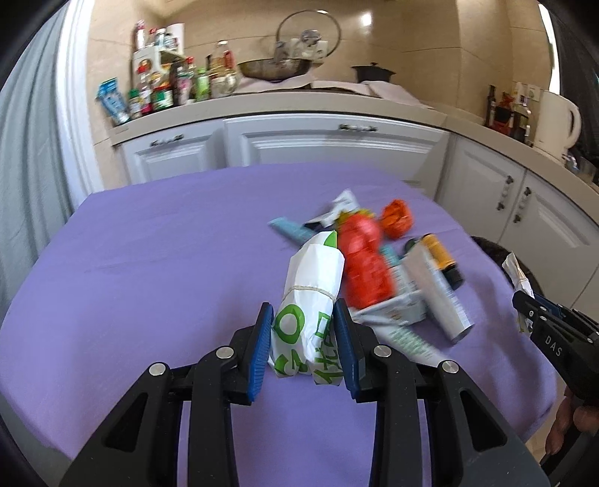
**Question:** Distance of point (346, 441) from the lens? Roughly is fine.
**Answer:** Depth: 4 inches.

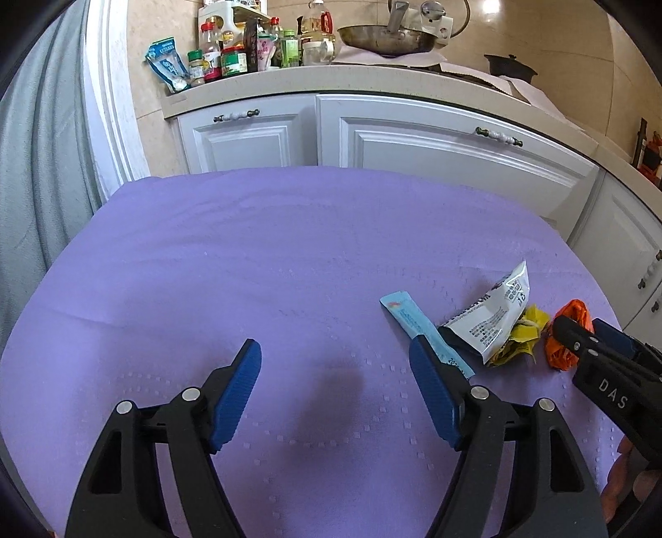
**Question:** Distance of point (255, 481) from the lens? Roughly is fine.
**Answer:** Depth: 4 inches.

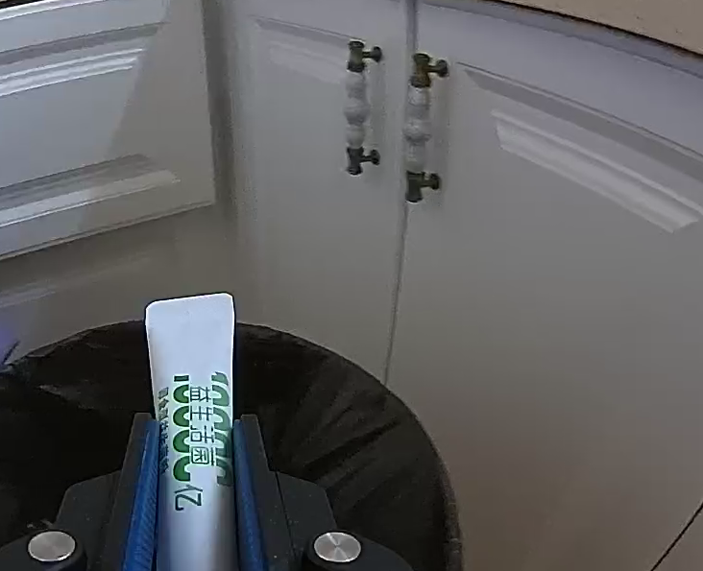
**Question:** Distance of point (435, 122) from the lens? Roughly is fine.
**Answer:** Depth: 18 inches.

